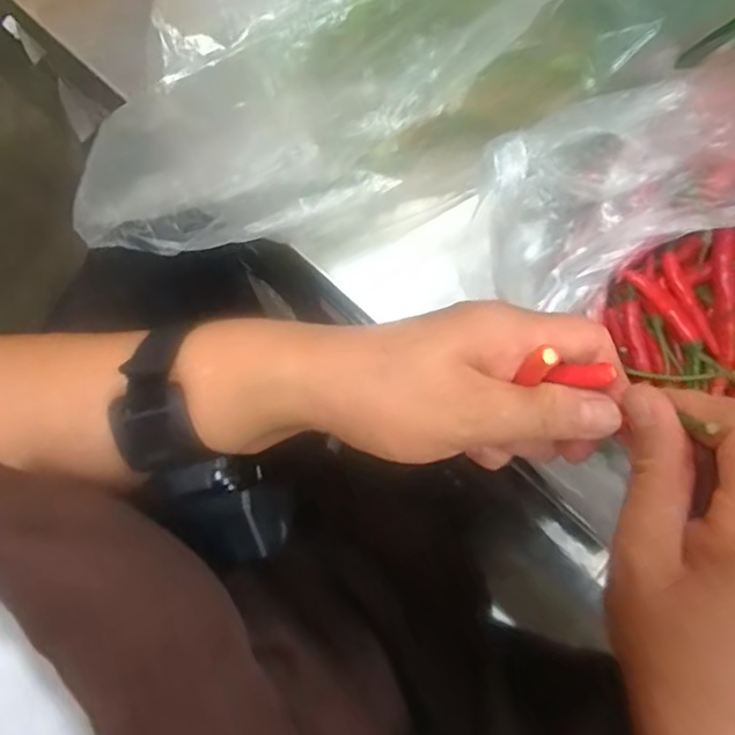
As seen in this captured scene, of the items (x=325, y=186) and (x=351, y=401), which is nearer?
(x=351, y=401)

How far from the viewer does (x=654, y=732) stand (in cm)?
22.2

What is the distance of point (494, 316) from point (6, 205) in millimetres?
1207

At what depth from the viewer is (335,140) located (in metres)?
0.29

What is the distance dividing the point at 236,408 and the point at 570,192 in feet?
0.59

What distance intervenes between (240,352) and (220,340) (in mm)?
14

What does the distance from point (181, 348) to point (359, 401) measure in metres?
0.08

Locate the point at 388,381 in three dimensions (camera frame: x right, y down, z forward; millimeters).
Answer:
(7, 4, 240)

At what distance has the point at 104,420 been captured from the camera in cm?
28.4

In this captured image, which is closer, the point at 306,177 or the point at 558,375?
the point at 558,375

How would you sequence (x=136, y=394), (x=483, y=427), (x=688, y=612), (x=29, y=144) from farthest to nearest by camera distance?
(x=29, y=144)
(x=136, y=394)
(x=483, y=427)
(x=688, y=612)

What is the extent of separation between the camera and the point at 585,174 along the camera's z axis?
0.30 metres

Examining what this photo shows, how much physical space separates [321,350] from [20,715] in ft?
0.47

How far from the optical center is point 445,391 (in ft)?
0.78

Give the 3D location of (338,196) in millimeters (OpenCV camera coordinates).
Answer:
(-13, -79, 301)

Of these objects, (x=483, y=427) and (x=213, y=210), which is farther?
(x=213, y=210)

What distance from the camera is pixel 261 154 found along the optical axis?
0.926ft

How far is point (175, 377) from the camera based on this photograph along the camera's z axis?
271 millimetres

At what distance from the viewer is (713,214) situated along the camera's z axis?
27.9 centimetres

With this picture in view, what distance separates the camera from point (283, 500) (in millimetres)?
302

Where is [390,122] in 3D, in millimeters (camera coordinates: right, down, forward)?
(10, -108, 285)

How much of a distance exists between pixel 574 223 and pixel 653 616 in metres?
0.17

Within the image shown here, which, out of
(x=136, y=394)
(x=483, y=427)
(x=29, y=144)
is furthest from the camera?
(x=29, y=144)
